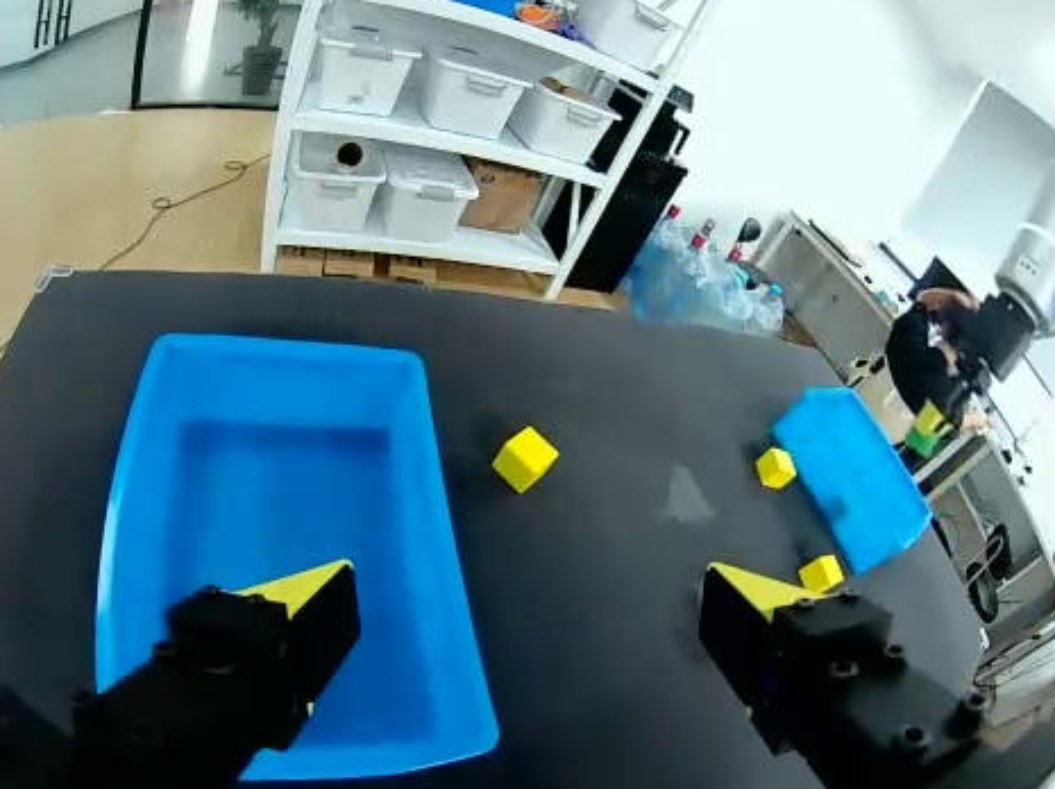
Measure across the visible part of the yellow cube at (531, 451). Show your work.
Physical size: about 4.2 cm
Endpoints: (504, 479), (546, 437)
Size in pixels = sqrt((546 - 504)^2 + (479 - 437)^2) = 59 px
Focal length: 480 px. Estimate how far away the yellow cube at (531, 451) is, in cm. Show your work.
Depth = focal length * physical size / size in pixels = 480 * 4.2 / 59 = 34.2 cm
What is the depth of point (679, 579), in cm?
34.3
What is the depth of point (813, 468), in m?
0.487
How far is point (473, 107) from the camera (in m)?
1.250
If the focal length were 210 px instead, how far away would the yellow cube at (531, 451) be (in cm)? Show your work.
Depth = focal length * physical size / size in pixels = 210 * 4.2 / 59 = 14.9 cm
